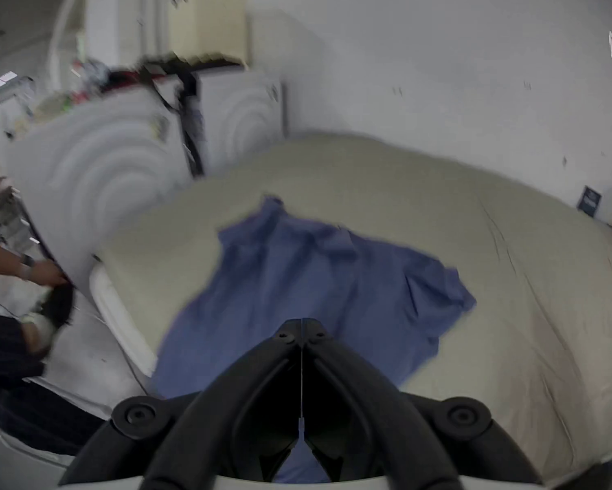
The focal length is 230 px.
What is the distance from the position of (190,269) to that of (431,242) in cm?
43.9

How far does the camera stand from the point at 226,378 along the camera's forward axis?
0.065 m

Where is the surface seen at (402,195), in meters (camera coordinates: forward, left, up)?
(0.527, -0.238, 0.116)

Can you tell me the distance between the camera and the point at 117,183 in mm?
505

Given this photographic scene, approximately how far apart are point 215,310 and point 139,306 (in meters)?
0.133

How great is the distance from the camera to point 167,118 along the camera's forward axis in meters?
0.557

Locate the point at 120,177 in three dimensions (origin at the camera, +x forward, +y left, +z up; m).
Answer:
(0.510, 0.540, 0.180)

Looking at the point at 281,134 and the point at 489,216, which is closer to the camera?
the point at 489,216

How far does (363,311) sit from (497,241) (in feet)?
1.253

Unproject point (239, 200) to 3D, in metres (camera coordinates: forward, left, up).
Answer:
(0.494, 0.149, 0.098)

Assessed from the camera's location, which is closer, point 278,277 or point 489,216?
point 278,277

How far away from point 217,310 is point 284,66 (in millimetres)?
1290

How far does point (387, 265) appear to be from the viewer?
363 millimetres

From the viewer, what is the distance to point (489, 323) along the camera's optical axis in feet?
0.926

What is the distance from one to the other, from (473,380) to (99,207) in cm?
87.6

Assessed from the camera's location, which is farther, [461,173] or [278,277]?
[461,173]

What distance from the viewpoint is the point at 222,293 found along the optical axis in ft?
1.010

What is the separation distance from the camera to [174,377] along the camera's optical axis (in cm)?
22.6

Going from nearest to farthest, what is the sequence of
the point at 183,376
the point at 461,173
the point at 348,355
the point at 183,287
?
the point at 348,355 → the point at 183,376 → the point at 183,287 → the point at 461,173

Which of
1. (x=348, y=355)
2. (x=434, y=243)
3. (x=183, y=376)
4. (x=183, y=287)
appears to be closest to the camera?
(x=348, y=355)

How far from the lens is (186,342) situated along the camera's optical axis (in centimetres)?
25.5

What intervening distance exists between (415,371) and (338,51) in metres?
1.263

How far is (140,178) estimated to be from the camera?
0.557 metres
